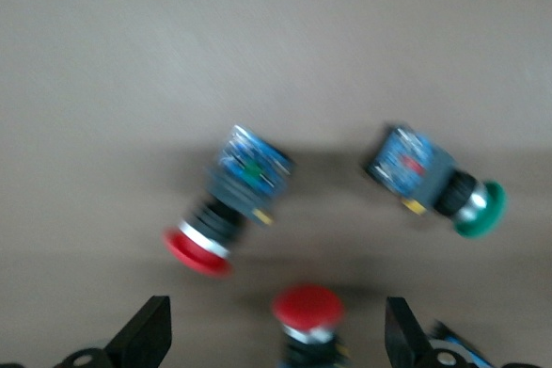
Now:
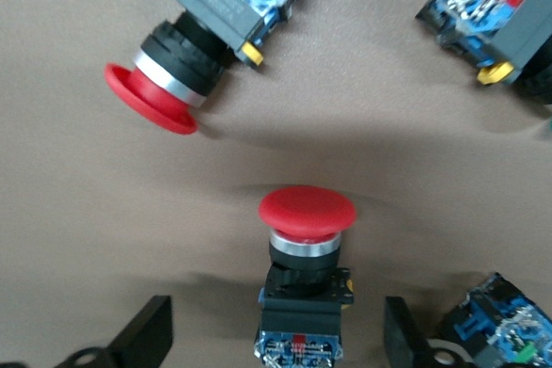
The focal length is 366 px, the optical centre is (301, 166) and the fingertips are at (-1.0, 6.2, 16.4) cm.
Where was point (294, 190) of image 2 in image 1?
[297, 293]
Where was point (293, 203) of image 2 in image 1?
[299, 302]
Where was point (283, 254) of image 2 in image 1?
[296, 341]
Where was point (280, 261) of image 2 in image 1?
[295, 345]
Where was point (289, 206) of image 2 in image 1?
[297, 305]
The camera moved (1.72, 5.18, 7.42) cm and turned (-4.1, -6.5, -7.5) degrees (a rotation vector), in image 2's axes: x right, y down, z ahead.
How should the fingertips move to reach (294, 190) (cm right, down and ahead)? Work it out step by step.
In image 1: (297, 293)
Lens distortion: small
Corrected for the turn = (297, 293) rotated by (4.1, 6.5, 7.5) degrees = (324, 266)
Disparity in y = 266 − 190 = 76 px
Pixels from centre = 266 − 166 = 100 px
Depth = (focal length × move down − pixels from centre × move ahead) ÷ disparity = (366 × 5.18 − 100 × 7.42) ÷ 76 = (1895.88 − 742) ÷ 76 = 1153.88 ÷ 76 = 15.2 cm
Right of the camera = (x − centre x) × depth ÷ focal length = (294 − 301) × 15.2 ÷ 366 = -0.3 cm
Down from the camera = (y − centre y) × depth ÷ focal length = (190 − 166) × 15.2 ÷ 366 = 1.0 cm
From the fingertips = (right, down, depth) − fingertips = (-0.3, 1.0, 15.2) − (-1.0, 6.2, 16.4) = (0.7, -5.2, -1.2) cm
Between the fingers? no
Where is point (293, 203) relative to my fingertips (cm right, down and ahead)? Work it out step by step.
In image 1: (299, 302)
Lens distortion: small
Corrected for the turn = (299, 302) rotated by (4.1, 6.5, 7.5) degrees = (324, 275)
Disparity in y = 275 − 203 = 72 px
Pixels from centre = 275 − 166 = 109 px
Depth = (focal length × move down − pixels from centre × move ahead) ÷ disparity = (366 × 5.18 − 109 × 7.42) ÷ 72 = (1895.88 − 808.78) ÷ 72 = 1087.1 ÷ 72 = 15.1 cm
Right of the camera = (x − centre x) × depth ÷ focal length = (293 − 301) × 15.1 ÷ 366 = -0.3 cm
Down from the camera = (y − centre y) × depth ÷ focal length = (203 − 166) × 15.1 ÷ 366 = 1.5 cm
From the fingertips = (right, down, depth) − fingertips = (-0.3, 1.5, 15.1) − (-1.0, 6.2, 16.4) = (0.7, -4.7, -1.3) cm
Between the fingers? no
